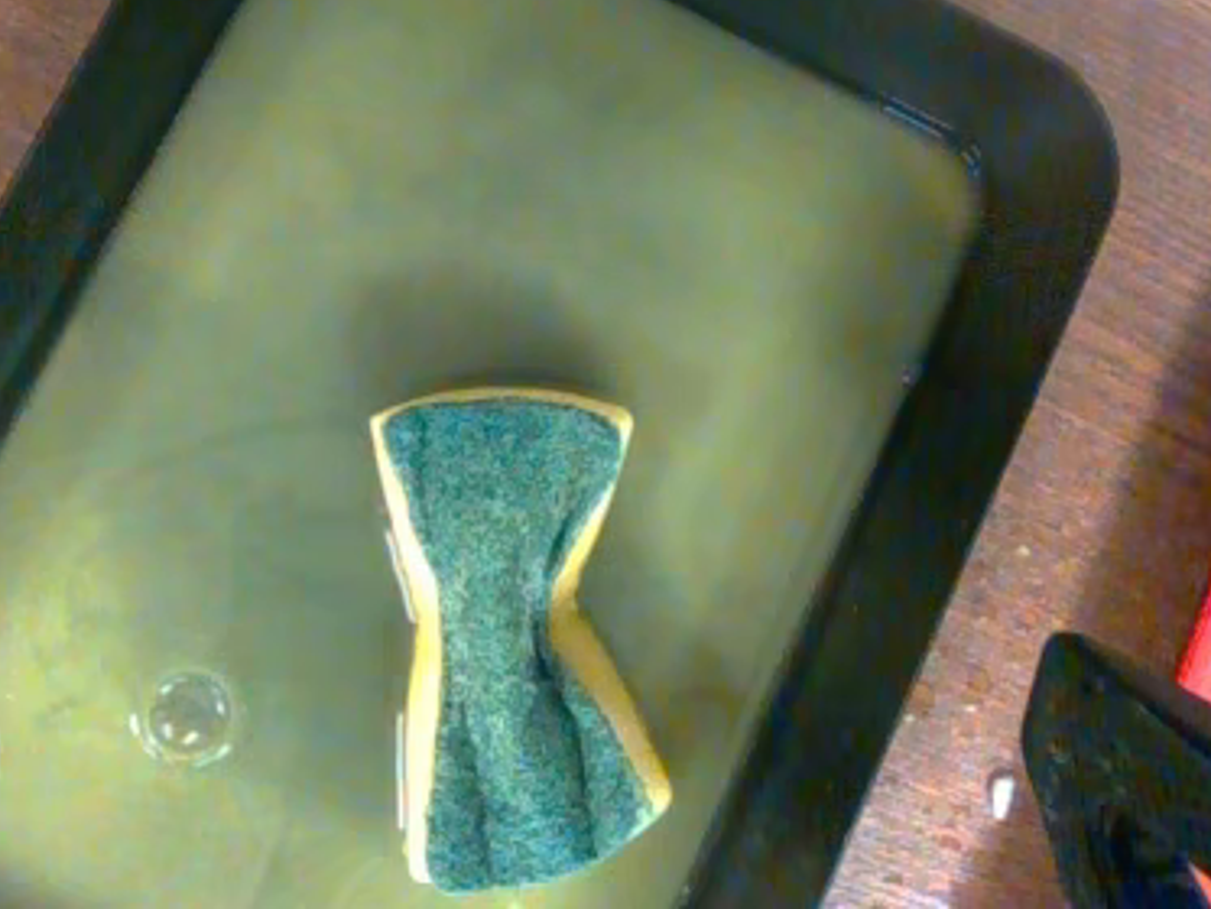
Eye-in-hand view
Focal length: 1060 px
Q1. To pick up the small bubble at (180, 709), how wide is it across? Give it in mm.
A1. 19 mm.

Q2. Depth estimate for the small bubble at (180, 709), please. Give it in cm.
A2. 21.9 cm.

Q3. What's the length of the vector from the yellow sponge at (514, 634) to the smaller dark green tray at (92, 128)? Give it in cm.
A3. 12.6 cm.

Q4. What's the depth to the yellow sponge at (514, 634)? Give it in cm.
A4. 20.0 cm.

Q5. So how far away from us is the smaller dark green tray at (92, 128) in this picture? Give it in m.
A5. 0.202 m.

